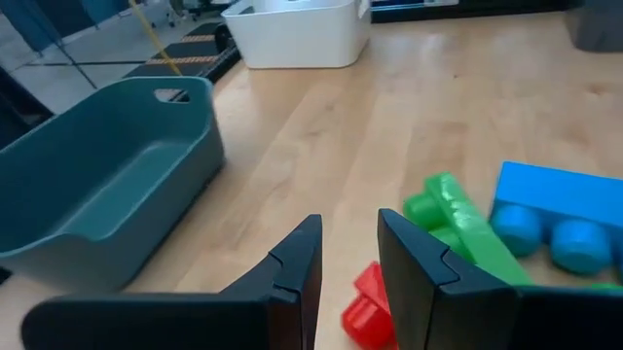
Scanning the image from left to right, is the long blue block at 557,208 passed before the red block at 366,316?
No
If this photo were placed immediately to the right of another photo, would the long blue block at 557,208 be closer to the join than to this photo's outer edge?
No
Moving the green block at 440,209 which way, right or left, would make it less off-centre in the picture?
Left
